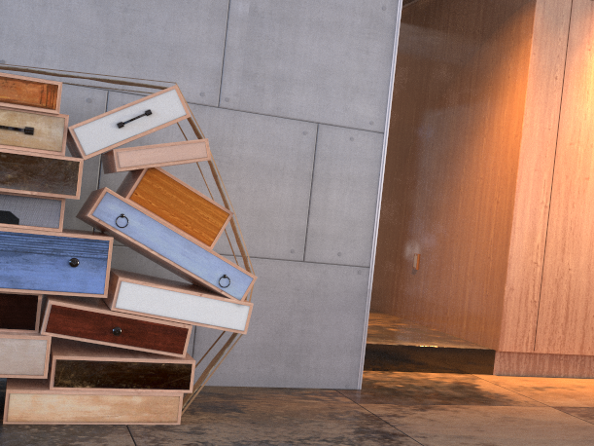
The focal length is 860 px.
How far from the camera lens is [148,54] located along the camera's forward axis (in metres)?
4.08

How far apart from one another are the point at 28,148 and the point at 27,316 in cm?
62

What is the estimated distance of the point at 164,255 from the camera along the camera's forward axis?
3400mm

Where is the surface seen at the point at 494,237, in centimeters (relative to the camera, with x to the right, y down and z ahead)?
(126, 9, 542)

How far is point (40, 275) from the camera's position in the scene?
3.27 m

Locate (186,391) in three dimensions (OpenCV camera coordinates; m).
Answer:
(-0.43, 0.66, 3.43)

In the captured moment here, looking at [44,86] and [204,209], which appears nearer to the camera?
[44,86]

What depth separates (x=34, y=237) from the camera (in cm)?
326

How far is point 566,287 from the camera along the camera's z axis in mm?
5370

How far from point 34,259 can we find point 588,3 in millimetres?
3811

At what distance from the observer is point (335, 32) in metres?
4.35

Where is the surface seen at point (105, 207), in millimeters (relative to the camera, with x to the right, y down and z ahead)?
(-708, -55, 3331)

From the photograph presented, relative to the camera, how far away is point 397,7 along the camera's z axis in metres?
4.44

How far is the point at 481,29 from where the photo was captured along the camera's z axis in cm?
587

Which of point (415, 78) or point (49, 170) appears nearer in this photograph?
point (49, 170)

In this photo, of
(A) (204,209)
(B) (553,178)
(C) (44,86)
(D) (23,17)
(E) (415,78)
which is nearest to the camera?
(C) (44,86)

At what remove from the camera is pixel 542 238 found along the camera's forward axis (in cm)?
530

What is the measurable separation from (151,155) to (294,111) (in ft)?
3.75

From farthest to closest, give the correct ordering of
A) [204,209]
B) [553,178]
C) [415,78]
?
[415,78]
[553,178]
[204,209]

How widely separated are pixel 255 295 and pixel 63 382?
1.19 metres

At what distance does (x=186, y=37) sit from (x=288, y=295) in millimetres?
1324

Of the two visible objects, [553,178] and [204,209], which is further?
[553,178]

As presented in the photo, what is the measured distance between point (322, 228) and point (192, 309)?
1108 mm
